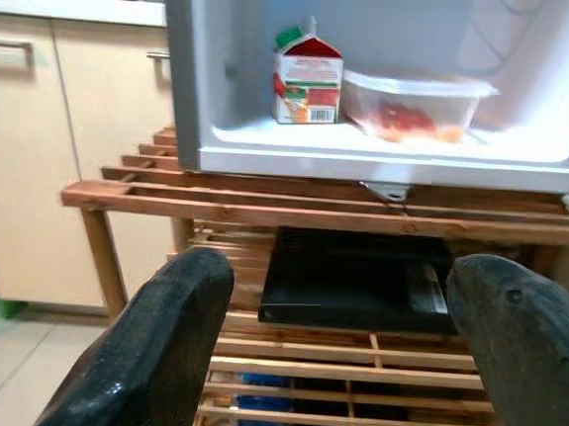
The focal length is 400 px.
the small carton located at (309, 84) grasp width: 74 mm.
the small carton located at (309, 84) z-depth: 439 mm.
